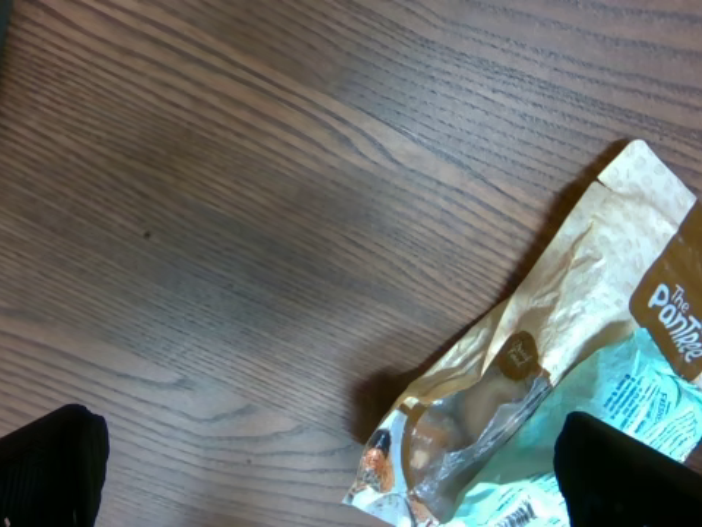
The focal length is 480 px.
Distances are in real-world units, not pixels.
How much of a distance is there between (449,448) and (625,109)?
0.179 m

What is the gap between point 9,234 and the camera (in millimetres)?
223

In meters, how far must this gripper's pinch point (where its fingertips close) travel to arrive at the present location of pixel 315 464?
0.193

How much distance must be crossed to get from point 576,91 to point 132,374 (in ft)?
0.858

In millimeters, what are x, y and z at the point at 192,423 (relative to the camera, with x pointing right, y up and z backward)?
(-88, -89, -258)

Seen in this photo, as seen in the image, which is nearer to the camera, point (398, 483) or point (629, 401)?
point (629, 401)

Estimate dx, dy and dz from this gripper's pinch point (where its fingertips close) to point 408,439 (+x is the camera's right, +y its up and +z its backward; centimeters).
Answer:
(3.4, -5.2, -13.7)

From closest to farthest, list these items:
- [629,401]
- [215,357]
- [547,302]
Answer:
[629,401] < [547,302] < [215,357]

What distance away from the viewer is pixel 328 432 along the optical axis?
0.866 ft

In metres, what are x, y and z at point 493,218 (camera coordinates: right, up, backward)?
(0.069, 0.022, -0.236)

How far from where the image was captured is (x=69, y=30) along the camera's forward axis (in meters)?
0.200

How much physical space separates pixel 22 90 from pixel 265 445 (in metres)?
0.215

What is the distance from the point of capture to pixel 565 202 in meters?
0.236

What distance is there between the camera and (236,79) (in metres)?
0.211

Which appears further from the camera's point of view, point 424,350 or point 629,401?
point 424,350

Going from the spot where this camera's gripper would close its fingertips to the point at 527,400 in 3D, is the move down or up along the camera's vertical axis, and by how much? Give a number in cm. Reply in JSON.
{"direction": "down", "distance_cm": 2.8}

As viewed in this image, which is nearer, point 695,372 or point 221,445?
point 695,372

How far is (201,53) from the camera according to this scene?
0.207 meters

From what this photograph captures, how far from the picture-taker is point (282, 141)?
220mm

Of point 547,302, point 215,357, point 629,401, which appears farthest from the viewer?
point 215,357

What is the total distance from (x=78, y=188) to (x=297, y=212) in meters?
0.105

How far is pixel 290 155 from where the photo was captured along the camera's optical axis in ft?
0.727

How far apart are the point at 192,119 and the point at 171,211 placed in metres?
0.045

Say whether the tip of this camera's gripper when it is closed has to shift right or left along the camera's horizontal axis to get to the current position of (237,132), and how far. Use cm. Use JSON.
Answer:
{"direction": "left", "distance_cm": 4.7}

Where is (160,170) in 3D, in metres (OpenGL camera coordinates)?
(-0.090, 0.044, -0.219)

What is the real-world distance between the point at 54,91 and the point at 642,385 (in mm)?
283

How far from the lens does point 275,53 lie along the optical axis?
0.209 meters
